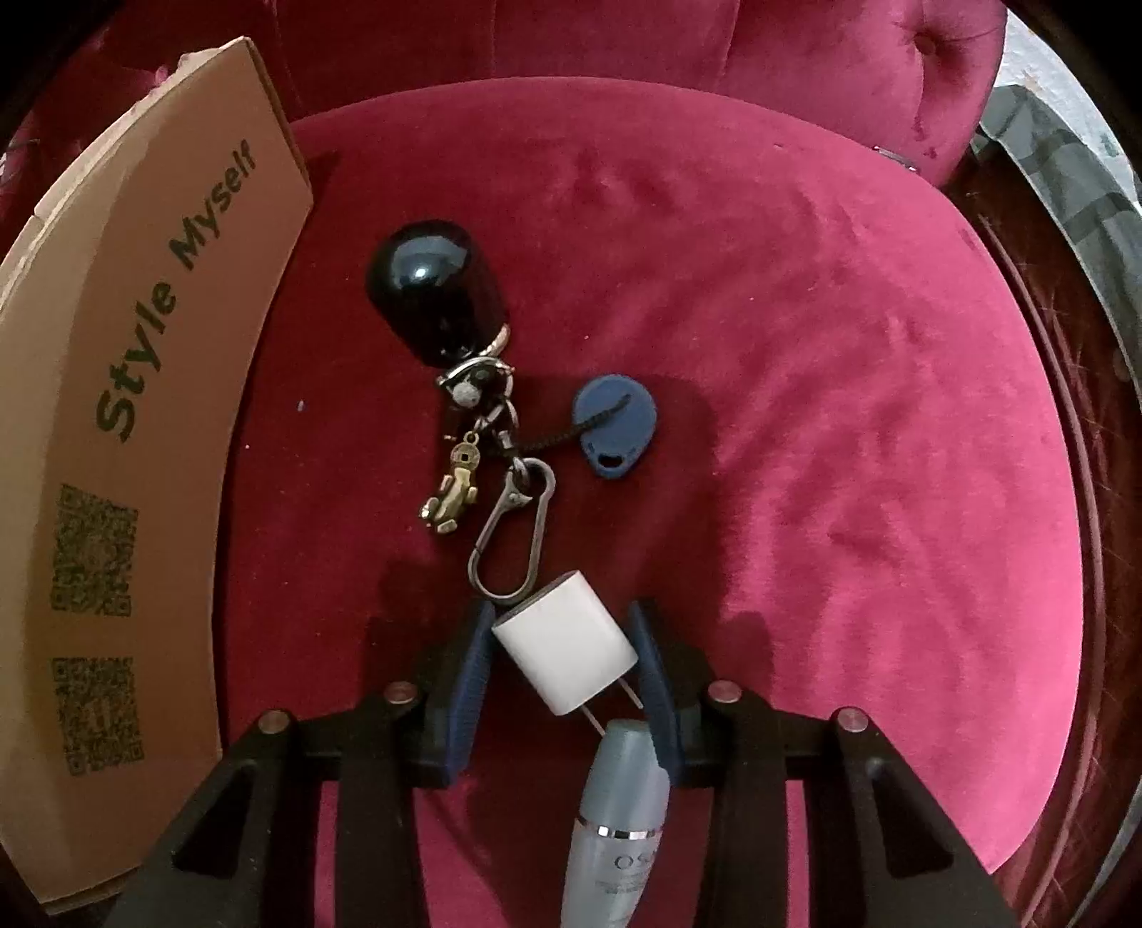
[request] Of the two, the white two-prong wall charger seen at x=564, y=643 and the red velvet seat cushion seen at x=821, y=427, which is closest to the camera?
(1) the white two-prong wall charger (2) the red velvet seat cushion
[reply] 1
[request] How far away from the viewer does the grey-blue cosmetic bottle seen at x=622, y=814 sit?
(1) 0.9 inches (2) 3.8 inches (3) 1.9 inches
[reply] 2
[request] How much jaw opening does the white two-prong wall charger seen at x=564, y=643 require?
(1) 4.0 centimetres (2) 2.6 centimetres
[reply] 2
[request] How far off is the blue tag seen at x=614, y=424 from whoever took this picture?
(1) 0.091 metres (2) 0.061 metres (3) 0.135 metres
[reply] 3
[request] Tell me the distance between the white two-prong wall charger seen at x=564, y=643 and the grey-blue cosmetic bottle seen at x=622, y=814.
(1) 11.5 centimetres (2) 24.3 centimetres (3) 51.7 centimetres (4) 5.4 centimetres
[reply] 4
